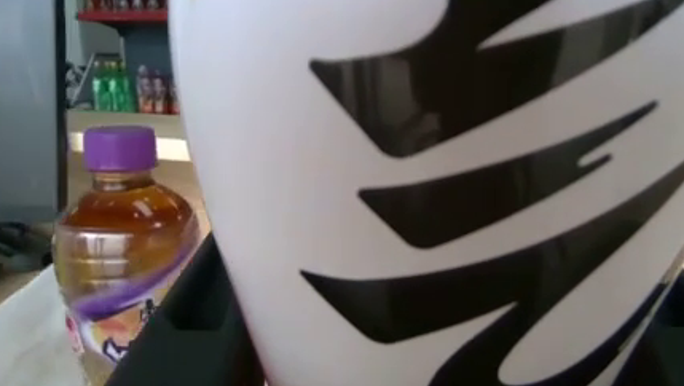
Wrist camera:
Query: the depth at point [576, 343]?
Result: Looks like 6.5 cm.
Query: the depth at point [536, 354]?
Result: Looks like 6.4 cm.
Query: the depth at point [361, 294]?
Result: Looks like 6.1 cm.
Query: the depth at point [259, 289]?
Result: Looks like 6.9 cm.
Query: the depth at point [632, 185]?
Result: Looks like 5.3 cm.
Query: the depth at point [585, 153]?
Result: Looks like 5.1 cm.
